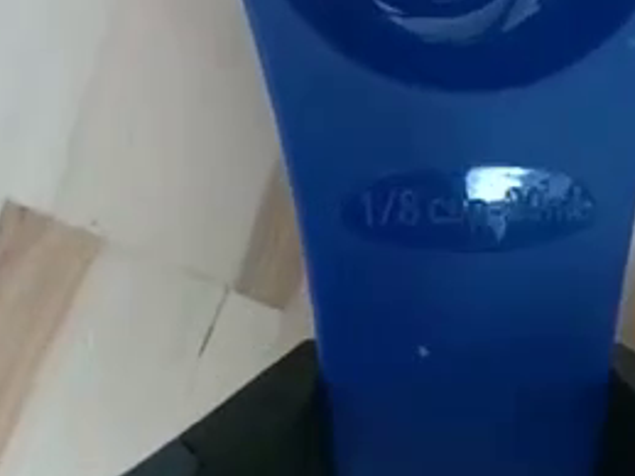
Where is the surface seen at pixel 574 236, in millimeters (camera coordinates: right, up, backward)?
(27, 0, -83)

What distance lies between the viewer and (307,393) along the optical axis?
0.289 feet

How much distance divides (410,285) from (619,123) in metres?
0.027

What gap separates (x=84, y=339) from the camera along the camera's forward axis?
0.388 ft

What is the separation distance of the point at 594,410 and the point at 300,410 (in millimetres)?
35

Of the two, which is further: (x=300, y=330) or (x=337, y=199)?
(x=300, y=330)

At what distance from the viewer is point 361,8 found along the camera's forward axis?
79mm

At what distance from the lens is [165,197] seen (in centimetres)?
11.5

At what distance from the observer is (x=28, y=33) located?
0.115 m

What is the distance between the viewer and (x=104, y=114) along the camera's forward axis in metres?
0.115

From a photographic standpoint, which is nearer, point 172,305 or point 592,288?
point 592,288

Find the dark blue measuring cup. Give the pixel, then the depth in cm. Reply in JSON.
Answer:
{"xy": [452, 87], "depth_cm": 7.8}

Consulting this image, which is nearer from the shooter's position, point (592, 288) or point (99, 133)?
point (592, 288)

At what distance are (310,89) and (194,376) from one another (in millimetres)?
53

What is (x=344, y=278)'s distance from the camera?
3.40 inches

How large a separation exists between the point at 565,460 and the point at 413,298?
0.096 ft

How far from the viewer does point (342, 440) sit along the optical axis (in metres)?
0.094

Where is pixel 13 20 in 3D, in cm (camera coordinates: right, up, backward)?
(-4.2, 3.0, -11.5)
